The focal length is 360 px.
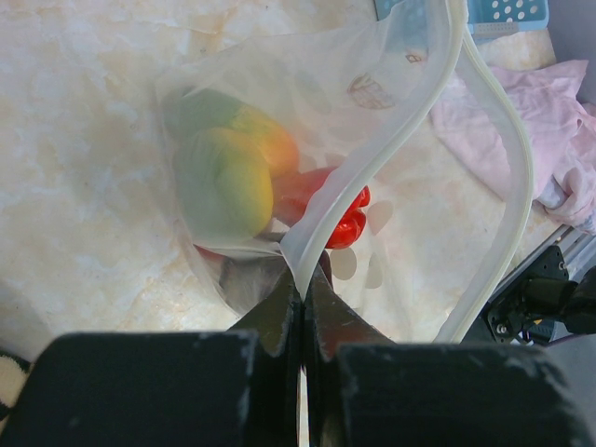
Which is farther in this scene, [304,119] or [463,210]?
[463,210]

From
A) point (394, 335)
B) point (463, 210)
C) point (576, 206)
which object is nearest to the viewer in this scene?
point (394, 335)

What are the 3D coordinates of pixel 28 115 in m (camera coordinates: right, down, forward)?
(-0.221, -0.088, 0.290)

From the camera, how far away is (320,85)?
0.403 meters

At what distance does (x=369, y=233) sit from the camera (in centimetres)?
43.9

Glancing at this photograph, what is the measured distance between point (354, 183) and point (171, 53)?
291mm

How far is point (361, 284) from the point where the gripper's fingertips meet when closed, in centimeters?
29.9

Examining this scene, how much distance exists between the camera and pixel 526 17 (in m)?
0.442

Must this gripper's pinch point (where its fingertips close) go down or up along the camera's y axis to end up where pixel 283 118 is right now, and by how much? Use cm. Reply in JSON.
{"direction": "up", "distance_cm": 13.1}

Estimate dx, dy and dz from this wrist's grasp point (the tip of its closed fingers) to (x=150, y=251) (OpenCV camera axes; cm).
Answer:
(-14.1, 0.6, 18.4)

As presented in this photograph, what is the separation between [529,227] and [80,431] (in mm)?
666

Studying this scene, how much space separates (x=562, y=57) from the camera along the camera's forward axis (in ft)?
2.011

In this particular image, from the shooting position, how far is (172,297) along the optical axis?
1.123 feet

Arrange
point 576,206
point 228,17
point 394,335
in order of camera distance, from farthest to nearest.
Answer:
1. point 576,206
2. point 394,335
3. point 228,17

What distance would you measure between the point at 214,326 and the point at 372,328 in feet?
1.014

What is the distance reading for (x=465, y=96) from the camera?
1.544 ft

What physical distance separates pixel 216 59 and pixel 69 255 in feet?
0.738

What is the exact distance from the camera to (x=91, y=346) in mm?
34

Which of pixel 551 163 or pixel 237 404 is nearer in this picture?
pixel 237 404

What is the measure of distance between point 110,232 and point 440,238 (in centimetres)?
39.5

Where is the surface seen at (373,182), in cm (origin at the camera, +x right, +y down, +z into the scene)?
(8.6, -5.1, 44.0)

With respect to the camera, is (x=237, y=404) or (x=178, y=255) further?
(x=178, y=255)

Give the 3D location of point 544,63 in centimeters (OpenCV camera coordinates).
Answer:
(39.1, -25.9, 58.2)

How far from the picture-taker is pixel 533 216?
0.579 m

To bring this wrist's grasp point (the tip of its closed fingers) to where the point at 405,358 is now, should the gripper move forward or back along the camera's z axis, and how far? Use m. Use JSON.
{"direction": "back", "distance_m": 0.117}

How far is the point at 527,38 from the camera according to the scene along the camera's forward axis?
1.845 ft

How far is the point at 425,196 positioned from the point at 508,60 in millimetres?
268
